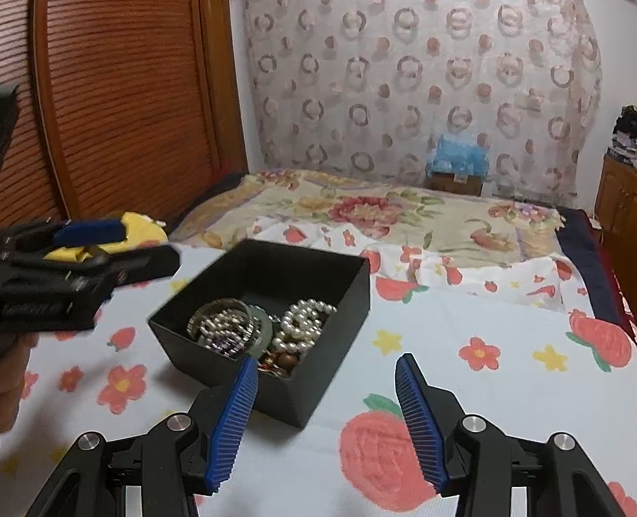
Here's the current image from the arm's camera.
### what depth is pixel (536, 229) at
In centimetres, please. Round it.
I'd estimate 96 centimetres.

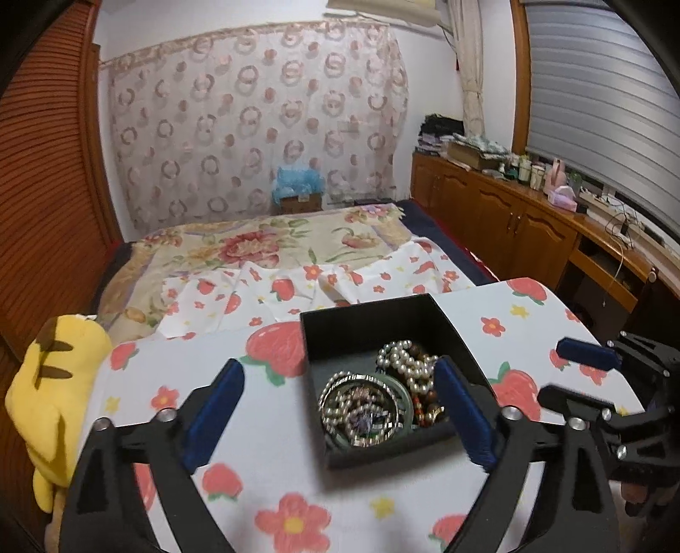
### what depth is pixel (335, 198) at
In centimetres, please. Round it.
I'd estimate 201 centimetres.

